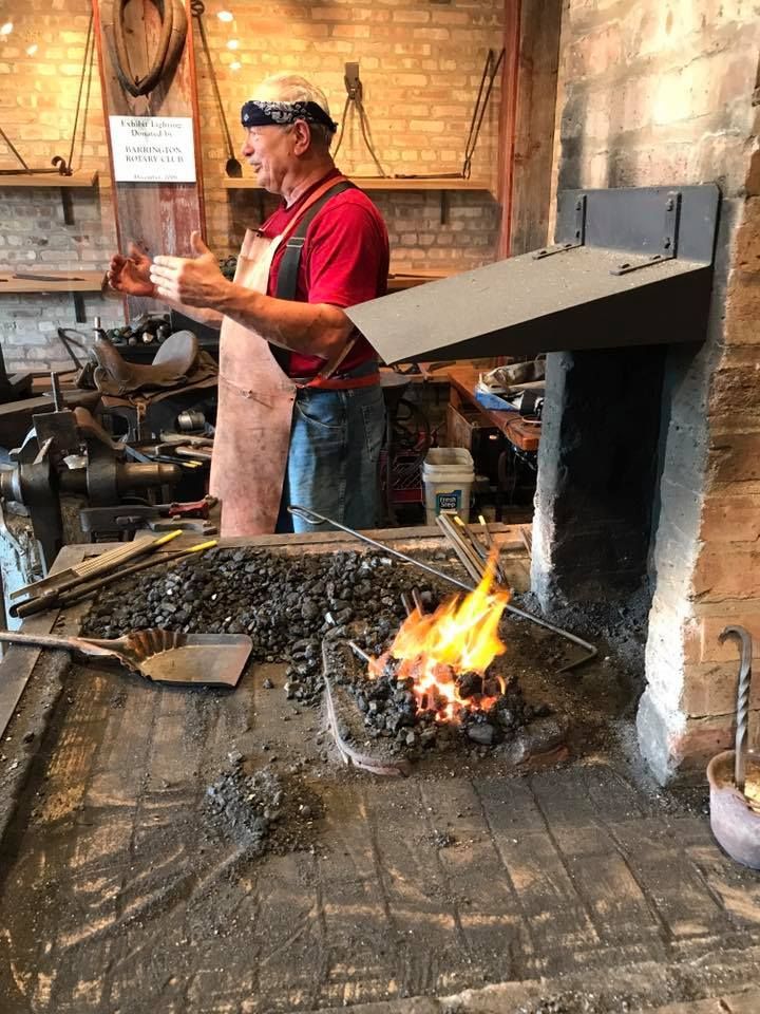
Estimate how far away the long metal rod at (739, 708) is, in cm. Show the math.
Endpoints: (727, 627), (744, 789)
Physical size ≈ 35.9 cm
Size in pixels = √((744 - 727)² + (789 - 627)²) = 163 px
Focal length ≈ 860 px
Depth = focal length × physical size / size in pixels = 860 × 35.9 / 163 = 189.4 cm
